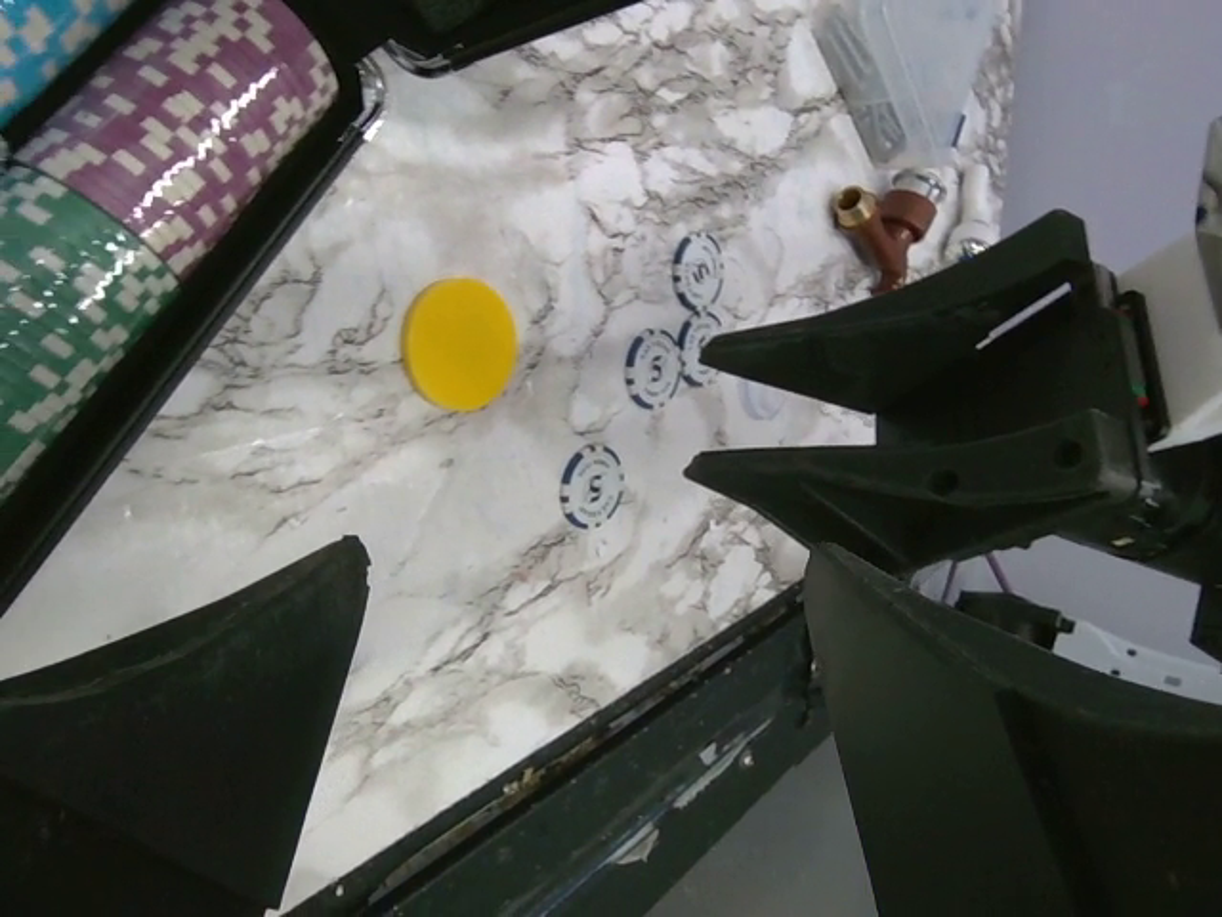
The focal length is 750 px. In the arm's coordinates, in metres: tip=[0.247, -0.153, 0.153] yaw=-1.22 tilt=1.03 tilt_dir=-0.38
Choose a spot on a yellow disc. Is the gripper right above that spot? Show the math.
Yellow disc: at (461, 335)
Where the gripper would land: (275, 475)
Offset right in the picture: about 0.072 m
Offset up in the picture: about 0.044 m
Picture right, in the arm's axes = (cos(yaw), sin(yaw)) = (cos(-1.22), sin(-1.22)) = (0.344, -0.939)
Picture up, in the arm's axes = (-sin(yaw), cos(yaw)) = (0.939, 0.344)
Move = offset right * picture right + offset up * picture up = 0.072 * (0.344, -0.939) + 0.044 * (0.939, 0.344) = (0.066, -0.052) m
Target = tip + move = (0.247, -0.153) + (0.066, -0.052) = (0.313, -0.205) m
Length of the move = sqrt(0.066^2 + (-0.052)^2) = 0.084 m
Lined up (within 0.02 m)? 0.084 >= 0.02, so no
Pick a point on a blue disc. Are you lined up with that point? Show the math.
Blue disc: at (592, 482)
Where the gripper would land: (275, 475)
Offset right in the picture: about 0.146 m
Offset up in the picture: about -0.025 m
Picture right, in the arm's axes = (cos(yaw), sin(yaw)) = (cos(-1.22), sin(-1.22)) = (0.344, -0.939)
Picture up, in the arm's axes = (-sin(yaw), cos(yaw)) = (0.939, 0.344)
Move = offset right * picture right + offset up * picture up = 0.146 * (0.344, -0.939) + (-0.025) * (0.939, 0.344) = (0.027, -0.146) m
Target = tip + move = (0.247, -0.153) + (0.027, -0.146) = (0.274, -0.299) m
Length of the move = sqrt(0.027^2 + (-0.146)^2) = 0.148 m
Lined up (within 0.02 m)? 0.148 >= 0.02, so no
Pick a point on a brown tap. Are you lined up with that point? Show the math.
Brown tap: at (888, 228)
Where the gripper would land: (275, 475)
Offset right in the picture: about 0.419 m
Offset up in the picture: about 0.114 m
Picture right, in the arm's axes = (cos(yaw), sin(yaw)) = (cos(-1.22), sin(-1.22)) = (0.344, -0.939)
Picture up, in the arm's axes = (-sin(yaw), cos(yaw)) = (0.939, 0.344)
Move = offset right * picture right + offset up * picture up = 0.419 * (0.344, -0.939) + 0.114 * (0.939, 0.344) = (0.251, -0.354) m
Target = tip + move = (0.247, -0.153) + (0.251, -0.354) = (0.498, -0.507) m
Length of the move = sqrt(0.251^2 + (-0.354)^2) = 0.434 m
Lined up (within 0.02 m)? 0.434 >= 0.02, so no
